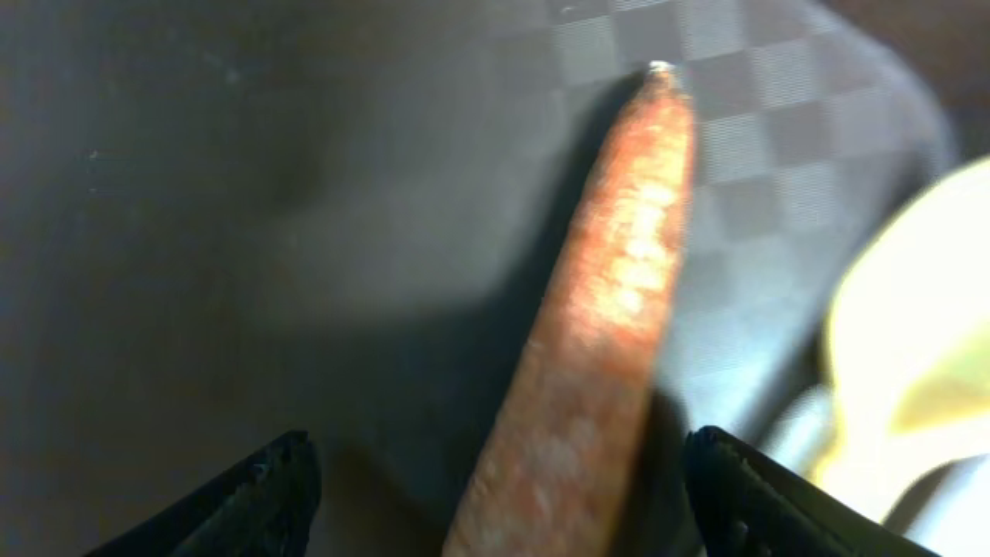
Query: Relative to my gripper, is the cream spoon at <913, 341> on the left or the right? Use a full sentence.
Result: Relative to the end effector, the cream spoon at <913, 341> falls on the right.
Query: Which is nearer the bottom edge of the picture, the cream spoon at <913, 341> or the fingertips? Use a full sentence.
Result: The fingertips are closer to the bottom edge than the cream spoon at <913, 341>.
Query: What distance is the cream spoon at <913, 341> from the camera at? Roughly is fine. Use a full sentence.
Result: The range from the camera to the cream spoon at <913, 341> is 10 centimeters.
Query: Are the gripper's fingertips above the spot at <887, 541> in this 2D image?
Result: Yes.
